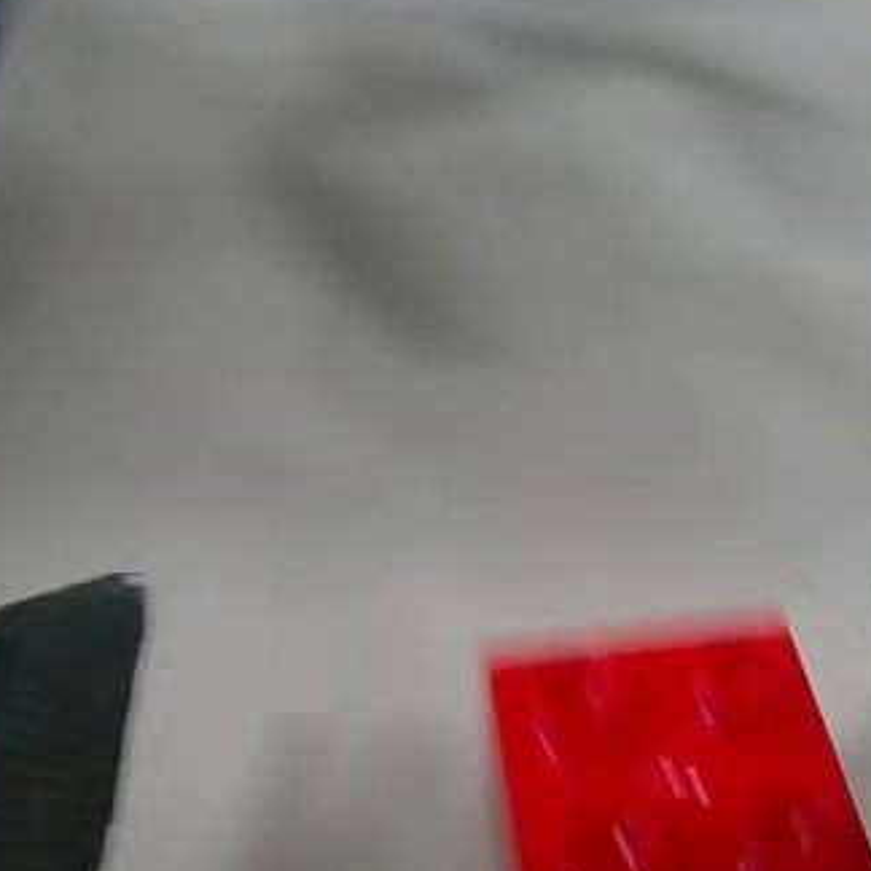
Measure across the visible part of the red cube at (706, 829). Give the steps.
True size: about 3.2 cm
Opposite edges: (514, 856), (852, 810)
Size in pixels = sqrt((852 - 514)^2 + (856 - 810)^2) = 341 px
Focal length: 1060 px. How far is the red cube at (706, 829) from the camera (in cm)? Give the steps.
Distance = focal length * true size / size in pixels = 1060 * 3.2 / 341 = 9.9 cm
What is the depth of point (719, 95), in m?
0.232
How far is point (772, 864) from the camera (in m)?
0.096
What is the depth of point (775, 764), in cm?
10.1
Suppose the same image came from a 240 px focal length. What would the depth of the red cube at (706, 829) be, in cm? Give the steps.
Distance = focal length * true size / size in pixels = 240 * 3.2 / 341 = 2.3 cm
